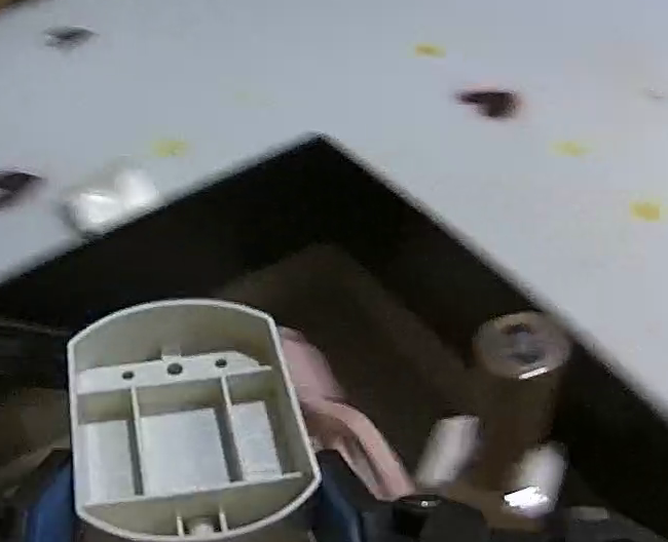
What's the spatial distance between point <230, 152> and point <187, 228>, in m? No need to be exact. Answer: Approx. 0.13 metres.
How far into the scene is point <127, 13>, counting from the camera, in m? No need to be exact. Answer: Approx. 0.48 metres.
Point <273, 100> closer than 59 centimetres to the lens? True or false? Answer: True.
